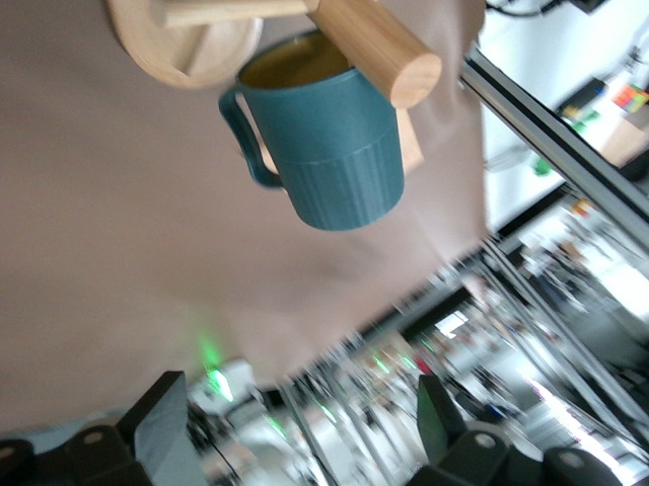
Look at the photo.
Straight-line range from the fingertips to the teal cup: 5 inches.
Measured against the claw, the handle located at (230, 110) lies left.
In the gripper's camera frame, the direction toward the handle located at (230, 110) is up.
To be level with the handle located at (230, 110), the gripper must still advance 4 inches.
